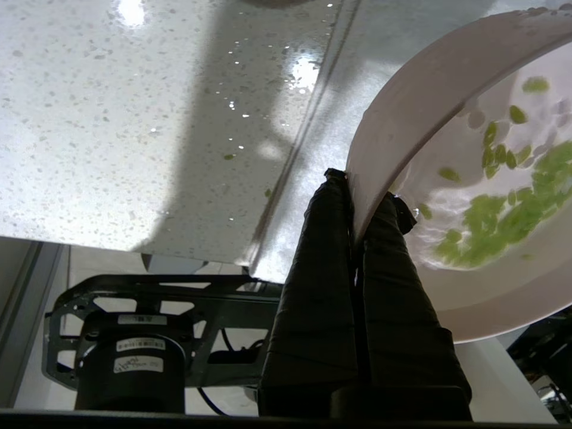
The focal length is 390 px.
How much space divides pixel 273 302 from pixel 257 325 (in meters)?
0.03

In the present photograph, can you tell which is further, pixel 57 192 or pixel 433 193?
pixel 57 192

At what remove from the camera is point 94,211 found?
0.32 m

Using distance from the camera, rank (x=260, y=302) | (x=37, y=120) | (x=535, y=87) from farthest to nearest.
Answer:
(x=260, y=302)
(x=37, y=120)
(x=535, y=87)

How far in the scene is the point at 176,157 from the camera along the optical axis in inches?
12.05

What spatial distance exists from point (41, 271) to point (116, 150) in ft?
3.55

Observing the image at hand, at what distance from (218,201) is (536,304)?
247mm

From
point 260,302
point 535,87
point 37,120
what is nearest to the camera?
point 535,87

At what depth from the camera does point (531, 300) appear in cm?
17.3

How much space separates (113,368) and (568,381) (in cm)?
65.5

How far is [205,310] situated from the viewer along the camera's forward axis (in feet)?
1.25

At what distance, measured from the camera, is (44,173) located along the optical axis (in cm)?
28.8

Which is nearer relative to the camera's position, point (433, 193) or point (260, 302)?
point (433, 193)

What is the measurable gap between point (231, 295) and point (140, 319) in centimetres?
8.3

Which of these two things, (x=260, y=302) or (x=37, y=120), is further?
(x=260, y=302)

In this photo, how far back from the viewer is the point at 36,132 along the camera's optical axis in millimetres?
267

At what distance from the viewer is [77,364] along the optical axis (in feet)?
1.15

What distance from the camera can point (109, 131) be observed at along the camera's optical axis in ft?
0.92

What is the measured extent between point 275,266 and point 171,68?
208mm

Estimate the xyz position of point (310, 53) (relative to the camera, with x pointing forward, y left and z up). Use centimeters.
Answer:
(27.9, -1.7, 11.4)

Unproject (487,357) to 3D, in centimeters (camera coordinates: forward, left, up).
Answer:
(44.7, -23.8, -17.0)

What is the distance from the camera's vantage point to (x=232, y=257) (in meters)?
0.39

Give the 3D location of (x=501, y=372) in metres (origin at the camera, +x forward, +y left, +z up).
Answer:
(0.435, -0.249, -0.183)
